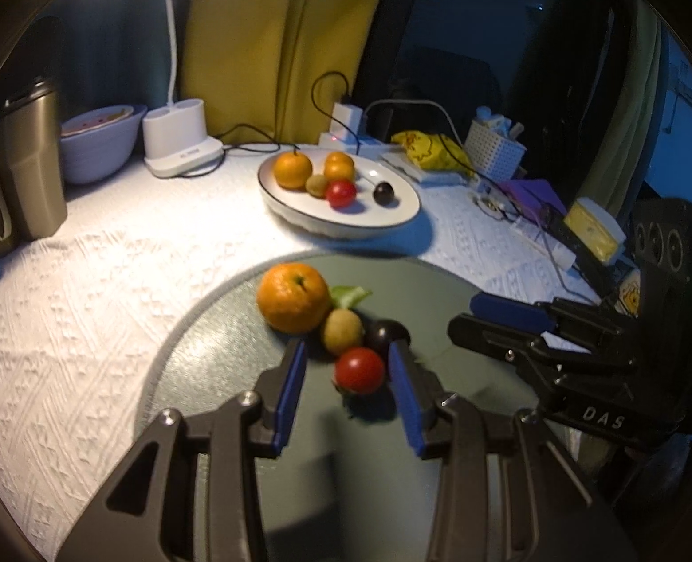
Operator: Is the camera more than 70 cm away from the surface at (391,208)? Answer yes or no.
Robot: no
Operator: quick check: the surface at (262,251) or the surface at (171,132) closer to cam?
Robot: the surface at (262,251)
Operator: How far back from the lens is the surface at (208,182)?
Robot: approximately 27.3 cm
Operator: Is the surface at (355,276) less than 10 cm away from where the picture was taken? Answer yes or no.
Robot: no
